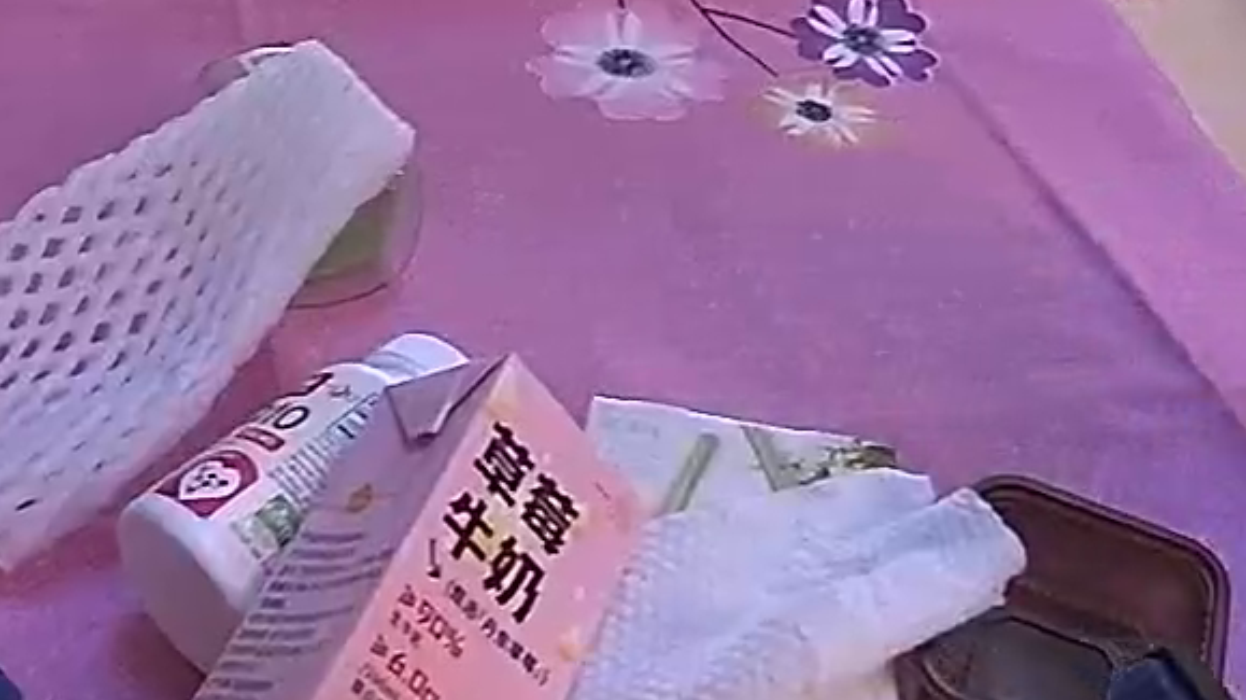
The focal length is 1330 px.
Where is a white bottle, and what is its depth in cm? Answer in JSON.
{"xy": [278, 481], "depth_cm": 25.7}
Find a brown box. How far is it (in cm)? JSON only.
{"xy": [1077, 630], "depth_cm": 27.6}
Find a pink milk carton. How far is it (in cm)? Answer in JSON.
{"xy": [388, 653], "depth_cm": 21.0}
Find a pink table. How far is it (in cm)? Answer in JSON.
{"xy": [775, 222], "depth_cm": 41.5}
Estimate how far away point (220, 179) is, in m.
0.316
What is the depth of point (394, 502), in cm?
23.2
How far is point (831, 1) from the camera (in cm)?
51.8
